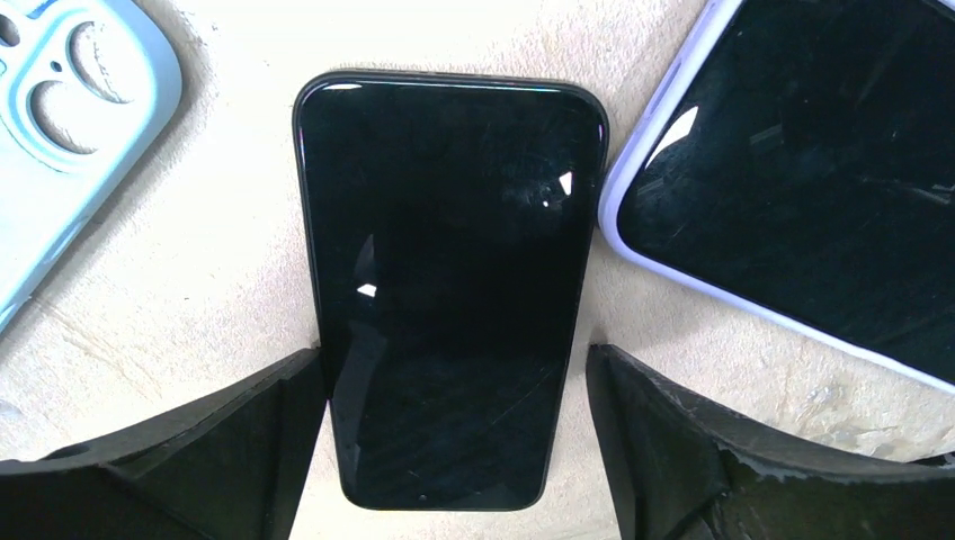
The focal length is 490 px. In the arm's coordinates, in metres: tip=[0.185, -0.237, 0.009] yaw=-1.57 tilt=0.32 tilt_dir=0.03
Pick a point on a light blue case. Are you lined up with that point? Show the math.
Light blue case: at (57, 182)
Spot straight below the gripper: (459, 356)
Gap right in the picture ≈ -0.096 m
Gap up in the picture ≈ 0.056 m
Picture right, in the arm's axes = (cos(yaw), sin(yaw)) = (cos(-1.57), sin(-1.57)) = (0.001, -1.000)
Picture up, in the arm's axes = (-sin(yaw), cos(yaw)) = (1.000, 0.001)
Move = gap right * picture right + gap up * picture up = -0.096 * (0.001, -1.000) + 0.056 * (1.000, 0.001) = (0.056, 0.096) m
New position = tip + move = (0.185, -0.237) + (0.056, 0.096) = (0.241, -0.141) m
Distance to move = sqrt(0.056^2 + 0.096^2) = 0.111 m
Lined up (within 0.02 m)? 0.111 >= 0.02, so no
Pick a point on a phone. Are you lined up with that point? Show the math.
Phone: at (452, 160)
Spot straight below the gripper: (459, 356)
Gap right in the picture ≈ 0.000 m
Gap up in the picture ≈ 0.063 m
Picture right, in the arm's axes = (cos(yaw), sin(yaw)) = (cos(-1.57), sin(-1.57)) = (0.001, -1.000)
Picture up, in the arm's axes = (-sin(yaw), cos(yaw)) = (1.000, 0.001)
Move = gap right * picture right + gap up * picture up = 0.000 * (0.001, -1.000) + 0.063 * (1.000, 0.001) = (0.063, 0.000) m
New position = tip + move = (0.185, -0.237) + (0.063, 0.000) = (0.248, -0.237) m
Distance to move = sqrt(0.063^2 + 0.000^2) = 0.063 m
Lined up (within 0.02 m)? 0.063 >= 0.02, so no
